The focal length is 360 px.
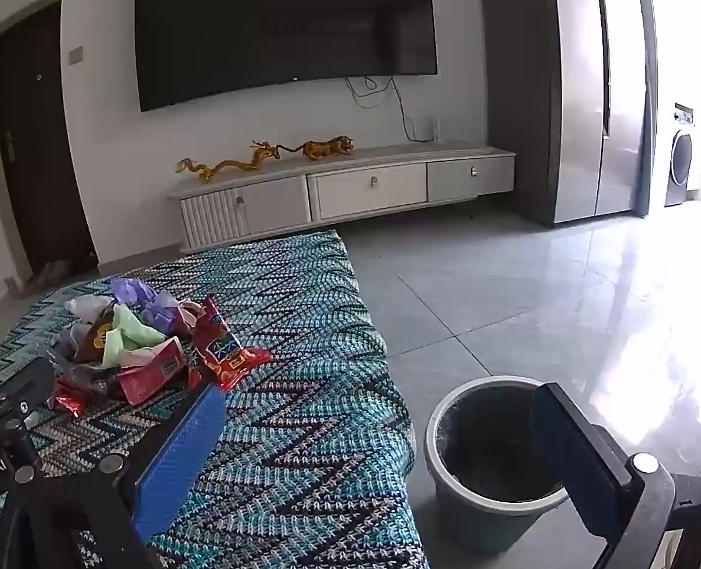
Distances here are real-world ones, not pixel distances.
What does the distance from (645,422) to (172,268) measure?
1.100m

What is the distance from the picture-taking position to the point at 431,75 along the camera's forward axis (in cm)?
179.0

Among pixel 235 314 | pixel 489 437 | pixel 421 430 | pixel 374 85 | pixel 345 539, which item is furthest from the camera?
pixel 374 85

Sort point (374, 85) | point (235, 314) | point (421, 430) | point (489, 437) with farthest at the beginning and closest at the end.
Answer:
point (374, 85)
point (421, 430)
point (489, 437)
point (235, 314)

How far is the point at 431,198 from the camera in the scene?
1816mm

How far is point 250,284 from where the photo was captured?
46.0 centimetres

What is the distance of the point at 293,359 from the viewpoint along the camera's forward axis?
12.53 inches

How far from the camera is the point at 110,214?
1.615 metres

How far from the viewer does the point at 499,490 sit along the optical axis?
524 mm

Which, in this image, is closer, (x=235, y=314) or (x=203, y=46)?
(x=235, y=314)

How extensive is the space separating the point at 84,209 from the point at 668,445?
256.5 cm

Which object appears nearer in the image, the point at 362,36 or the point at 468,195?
the point at 362,36

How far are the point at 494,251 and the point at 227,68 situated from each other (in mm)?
1535

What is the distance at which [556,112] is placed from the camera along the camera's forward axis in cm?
145.8

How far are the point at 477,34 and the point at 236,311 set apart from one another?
7.224ft

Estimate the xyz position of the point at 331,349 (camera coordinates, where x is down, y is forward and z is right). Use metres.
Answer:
(0.059, 0.325, -0.017)

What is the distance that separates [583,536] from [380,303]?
3.216ft

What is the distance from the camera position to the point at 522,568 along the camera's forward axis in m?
0.440

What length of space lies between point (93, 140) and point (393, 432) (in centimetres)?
198.4

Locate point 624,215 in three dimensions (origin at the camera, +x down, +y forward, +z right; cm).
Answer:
(-47.1, 190.6, 183.4)

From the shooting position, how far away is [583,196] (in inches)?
67.09

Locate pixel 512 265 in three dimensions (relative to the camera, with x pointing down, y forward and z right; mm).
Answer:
(-81, 1436, 688)

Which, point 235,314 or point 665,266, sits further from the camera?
point 665,266
